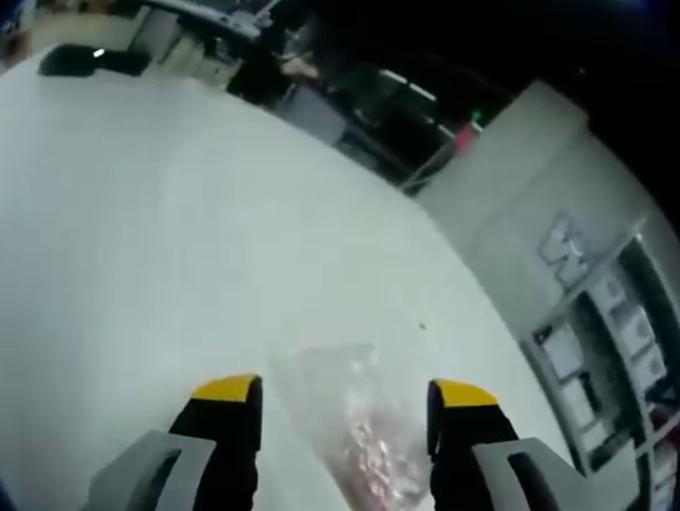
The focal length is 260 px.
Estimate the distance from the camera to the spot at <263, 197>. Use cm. 26 cm
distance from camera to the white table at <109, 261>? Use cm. 10 cm
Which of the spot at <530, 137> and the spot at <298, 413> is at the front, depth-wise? The spot at <298, 413>
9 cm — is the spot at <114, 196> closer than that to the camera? No
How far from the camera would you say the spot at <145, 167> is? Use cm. 16 cm
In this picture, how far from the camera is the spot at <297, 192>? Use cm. 32 cm
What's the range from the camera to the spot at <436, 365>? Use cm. 27 cm
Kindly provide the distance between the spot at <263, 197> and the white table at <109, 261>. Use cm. 17 cm
